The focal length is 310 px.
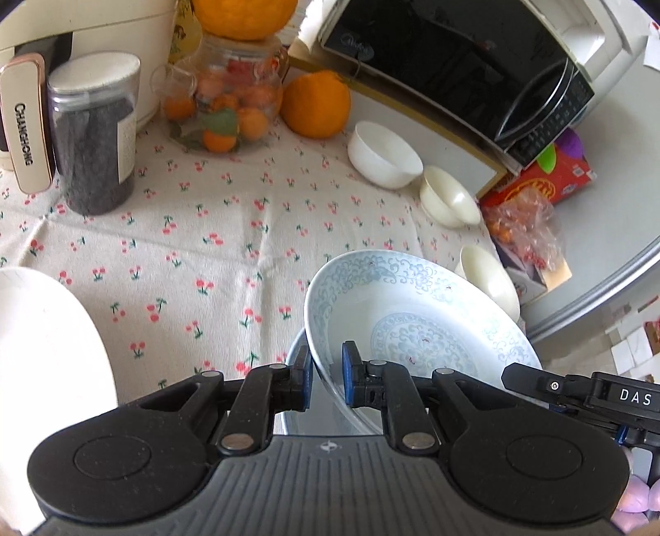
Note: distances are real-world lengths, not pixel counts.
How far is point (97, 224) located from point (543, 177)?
891mm

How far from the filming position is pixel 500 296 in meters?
0.364

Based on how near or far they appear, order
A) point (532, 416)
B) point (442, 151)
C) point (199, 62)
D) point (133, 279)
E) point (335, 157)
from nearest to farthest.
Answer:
point (532, 416) → point (133, 279) → point (199, 62) → point (335, 157) → point (442, 151)

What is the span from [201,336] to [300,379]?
0.123 m

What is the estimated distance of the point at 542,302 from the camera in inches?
30.18

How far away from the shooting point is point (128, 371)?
163mm

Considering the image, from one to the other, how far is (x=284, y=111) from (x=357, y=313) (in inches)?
12.22

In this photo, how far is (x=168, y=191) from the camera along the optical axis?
24.5 centimetres

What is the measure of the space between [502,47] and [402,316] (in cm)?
43.9

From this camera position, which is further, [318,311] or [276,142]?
[276,142]

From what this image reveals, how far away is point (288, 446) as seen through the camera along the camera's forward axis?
5.8 cm

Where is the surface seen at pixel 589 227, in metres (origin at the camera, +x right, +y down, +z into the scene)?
(0.757, -0.154, 0.638)

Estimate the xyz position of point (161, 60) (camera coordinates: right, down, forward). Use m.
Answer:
(-0.152, -0.201, 0.195)

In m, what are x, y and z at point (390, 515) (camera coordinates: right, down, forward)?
(0.011, 0.039, 0.040)

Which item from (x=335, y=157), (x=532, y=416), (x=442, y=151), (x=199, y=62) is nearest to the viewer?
(x=532, y=416)

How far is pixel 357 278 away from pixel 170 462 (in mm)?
172

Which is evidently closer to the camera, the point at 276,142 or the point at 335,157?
the point at 276,142

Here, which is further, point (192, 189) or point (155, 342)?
point (192, 189)

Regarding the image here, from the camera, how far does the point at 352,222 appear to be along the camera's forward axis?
338mm

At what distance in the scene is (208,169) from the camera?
276 millimetres

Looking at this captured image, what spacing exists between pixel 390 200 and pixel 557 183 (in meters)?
0.606

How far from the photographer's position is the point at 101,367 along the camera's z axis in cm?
13.6

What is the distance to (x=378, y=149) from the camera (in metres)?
0.416
